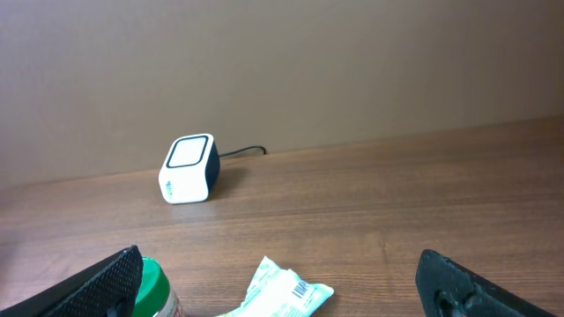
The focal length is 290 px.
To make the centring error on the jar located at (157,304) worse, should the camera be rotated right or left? Right.
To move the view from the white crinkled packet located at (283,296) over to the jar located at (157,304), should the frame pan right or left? Left.
